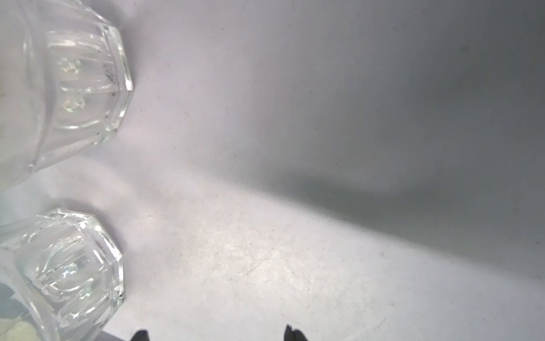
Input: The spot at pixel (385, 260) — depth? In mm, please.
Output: About 137 mm.
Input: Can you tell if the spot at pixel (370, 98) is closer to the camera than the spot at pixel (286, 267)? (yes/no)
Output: Yes.
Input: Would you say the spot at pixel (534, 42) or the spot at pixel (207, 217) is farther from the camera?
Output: The spot at pixel (207, 217).
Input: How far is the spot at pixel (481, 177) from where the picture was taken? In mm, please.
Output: About 124 mm.
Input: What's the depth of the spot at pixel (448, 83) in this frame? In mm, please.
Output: About 119 mm.
